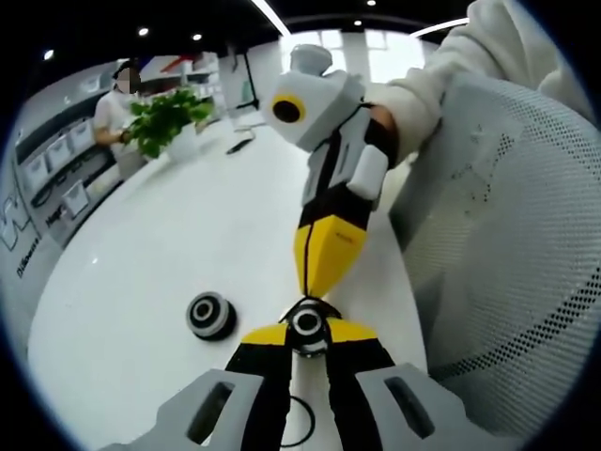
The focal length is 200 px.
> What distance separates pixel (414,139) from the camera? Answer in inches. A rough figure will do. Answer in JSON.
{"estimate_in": 6}
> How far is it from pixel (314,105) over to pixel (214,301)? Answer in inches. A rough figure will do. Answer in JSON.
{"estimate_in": 7}
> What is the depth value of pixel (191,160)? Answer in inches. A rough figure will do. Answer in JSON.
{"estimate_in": 23}
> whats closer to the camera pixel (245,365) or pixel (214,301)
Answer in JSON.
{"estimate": "pixel (245,365)"}
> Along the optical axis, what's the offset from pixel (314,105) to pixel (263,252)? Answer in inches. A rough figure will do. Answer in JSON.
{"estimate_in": 3}
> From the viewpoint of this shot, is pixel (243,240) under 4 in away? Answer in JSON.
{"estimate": false}
